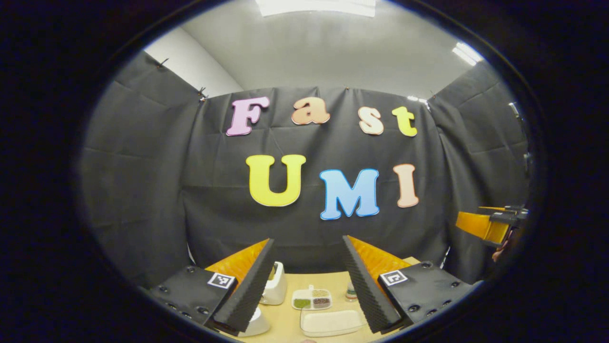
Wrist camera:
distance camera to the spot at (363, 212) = 78 cm.
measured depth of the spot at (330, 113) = 86 cm.
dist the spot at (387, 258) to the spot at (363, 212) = 76 cm.
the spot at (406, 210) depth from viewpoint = 72 cm.
